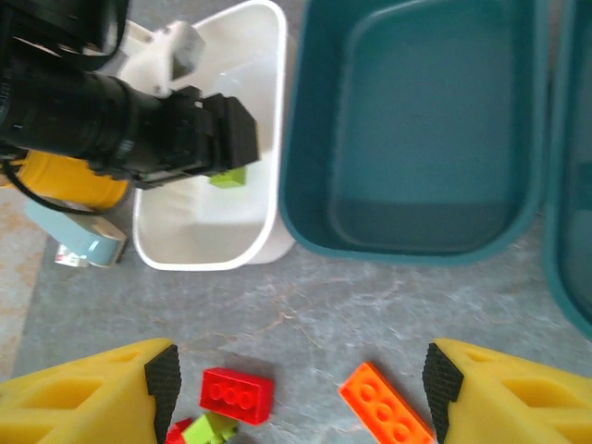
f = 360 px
Does nudging the red brick at (237, 395) toward the right edge of the picture mean closing in on the orange brick at (384, 407) sideways? -> yes
Is the x-value of the orange brick at (384, 407) larger than that of the red brick at (237, 395) in the image? -> yes
